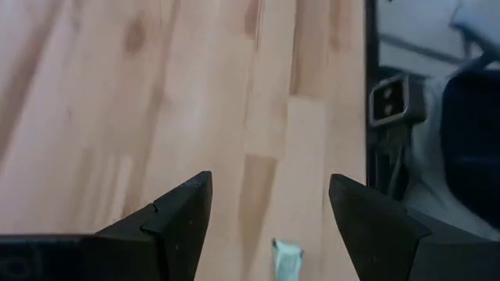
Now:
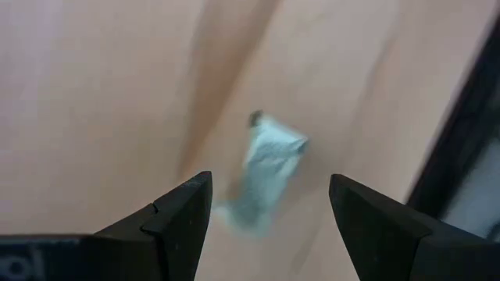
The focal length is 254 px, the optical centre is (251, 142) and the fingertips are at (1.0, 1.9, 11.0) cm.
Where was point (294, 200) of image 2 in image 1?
out of view
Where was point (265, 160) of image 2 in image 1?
[286, 264]
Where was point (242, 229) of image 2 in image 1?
out of view
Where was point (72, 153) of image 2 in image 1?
out of view
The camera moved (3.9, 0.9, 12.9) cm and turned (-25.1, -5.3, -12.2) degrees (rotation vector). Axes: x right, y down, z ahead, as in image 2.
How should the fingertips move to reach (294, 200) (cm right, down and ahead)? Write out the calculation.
Match in image 1: out of view, so can't triangulate
Depth ≈ 13.8 cm
Right of the camera = (x - centre x) * depth / focal length = (294 - 251) * 13.8 / 254 = 2.3 cm
Down from the camera = (y - centre y) * depth / focal length = (200 - 142) * 13.8 / 254 = 3.2 cm
Offset = (right, down, depth) - fingertips = (2.3, 3.2, 13.8) - (1.0, 1.9, 11.0) = (1.3, 1.3, 2.8) cm
Between the fingers? no
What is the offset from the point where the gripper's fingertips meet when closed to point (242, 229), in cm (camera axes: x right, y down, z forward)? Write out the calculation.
Match in image 1: out of view, so can't triangulate
Depth ≈ 13.4 cm
Right of the camera = (x - centre x) * depth / focal length = (242 - 251) * 13.4 / 254 = -0.5 cm
Down from the camera = (y - centre y) * depth / focal length = (229 - 142) * 13.4 / 254 = 4.6 cm
Offset = (right, down, depth) - fingertips = (-0.5, 4.6, 13.4) - (1.0, 1.9, 11.0) = (-1.5, 2.7, 2.4) cm
Between the fingers? no
